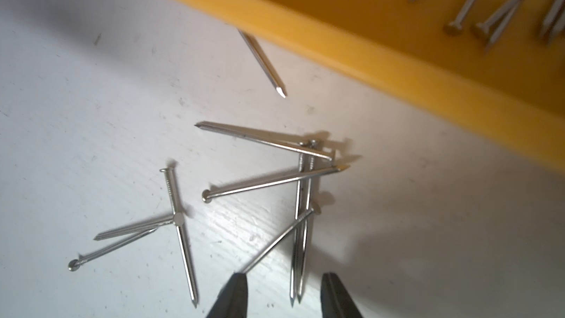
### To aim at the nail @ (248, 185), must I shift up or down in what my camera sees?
The gripper should go up.

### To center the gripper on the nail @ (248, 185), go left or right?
Should be left.

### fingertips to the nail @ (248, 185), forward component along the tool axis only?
Still 3.4 cm.

